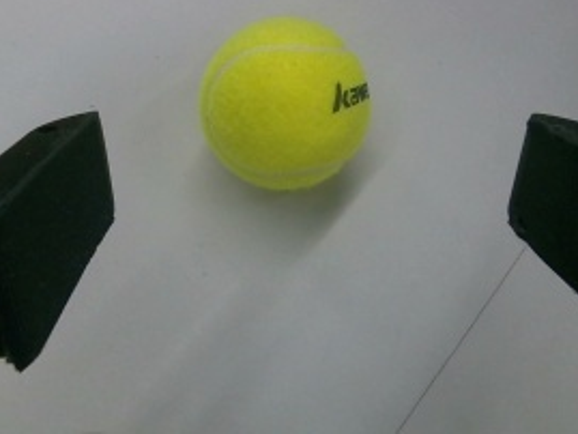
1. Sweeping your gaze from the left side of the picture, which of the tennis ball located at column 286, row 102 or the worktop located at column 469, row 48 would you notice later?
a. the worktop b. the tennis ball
a.
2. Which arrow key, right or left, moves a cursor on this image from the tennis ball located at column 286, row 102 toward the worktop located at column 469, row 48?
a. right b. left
a.
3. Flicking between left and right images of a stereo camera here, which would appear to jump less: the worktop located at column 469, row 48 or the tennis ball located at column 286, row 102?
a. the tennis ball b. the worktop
b.
